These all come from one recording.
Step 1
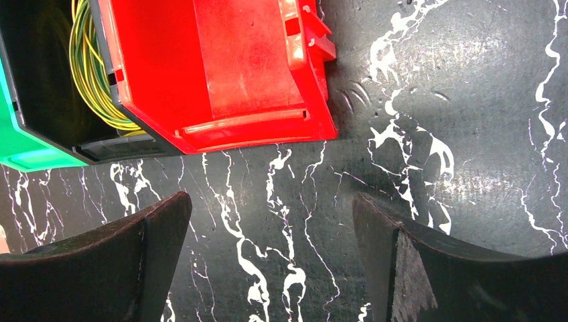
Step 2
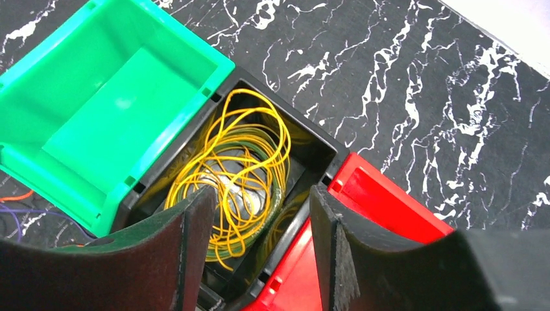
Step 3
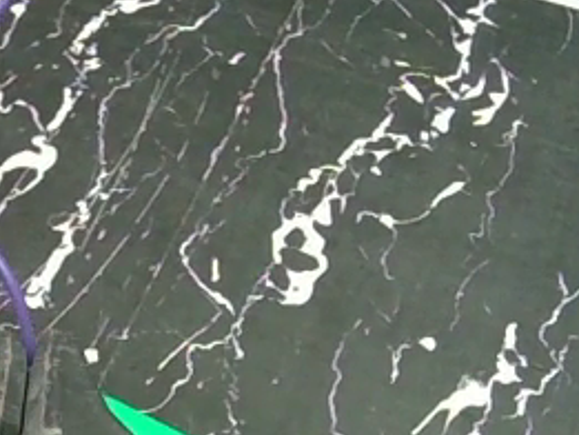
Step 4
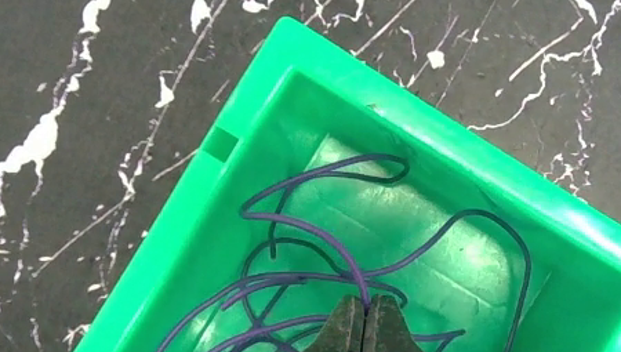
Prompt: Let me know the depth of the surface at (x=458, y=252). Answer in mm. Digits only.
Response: 213

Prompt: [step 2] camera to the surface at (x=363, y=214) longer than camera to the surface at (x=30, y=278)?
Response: yes

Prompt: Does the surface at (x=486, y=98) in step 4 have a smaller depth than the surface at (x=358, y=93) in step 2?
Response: yes

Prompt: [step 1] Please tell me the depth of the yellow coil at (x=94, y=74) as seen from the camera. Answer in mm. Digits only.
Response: 271

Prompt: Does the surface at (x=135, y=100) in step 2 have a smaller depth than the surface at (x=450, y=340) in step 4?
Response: no

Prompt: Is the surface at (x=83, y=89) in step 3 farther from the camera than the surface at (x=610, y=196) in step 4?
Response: yes

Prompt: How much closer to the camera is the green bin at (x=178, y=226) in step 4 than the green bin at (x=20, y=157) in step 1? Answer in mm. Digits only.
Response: 149

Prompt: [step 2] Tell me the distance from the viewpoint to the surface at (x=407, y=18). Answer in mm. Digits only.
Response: 376

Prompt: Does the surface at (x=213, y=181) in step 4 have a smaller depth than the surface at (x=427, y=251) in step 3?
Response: yes

